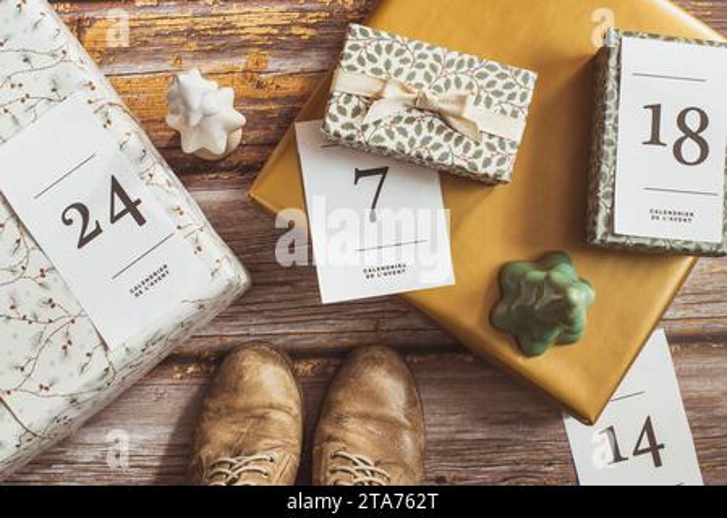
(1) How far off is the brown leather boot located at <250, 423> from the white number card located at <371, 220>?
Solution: roughly 22 centimetres
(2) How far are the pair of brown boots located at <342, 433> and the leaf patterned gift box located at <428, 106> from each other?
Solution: roughly 30 centimetres
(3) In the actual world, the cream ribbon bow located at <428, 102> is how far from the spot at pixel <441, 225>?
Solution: roughly 10 centimetres
